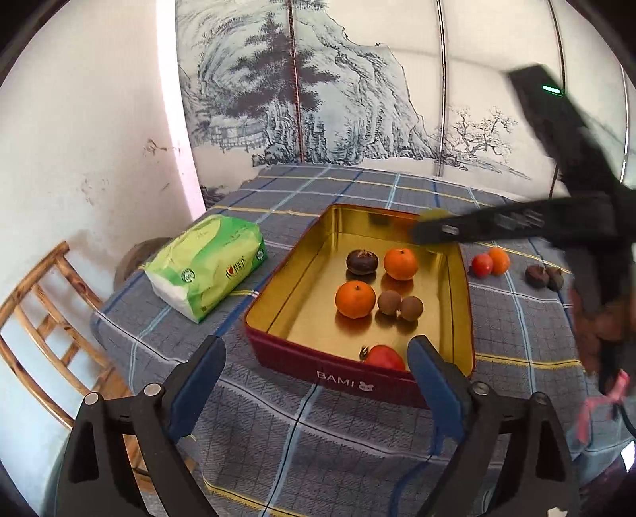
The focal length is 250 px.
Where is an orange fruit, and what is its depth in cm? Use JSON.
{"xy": [354, 297], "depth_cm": 22.3}
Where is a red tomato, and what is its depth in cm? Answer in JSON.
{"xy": [382, 356], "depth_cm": 17.0}
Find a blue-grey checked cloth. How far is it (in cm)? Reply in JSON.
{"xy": [277, 444], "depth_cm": 15.0}
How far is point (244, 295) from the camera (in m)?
0.259
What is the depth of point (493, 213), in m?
0.089
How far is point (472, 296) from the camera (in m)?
0.249
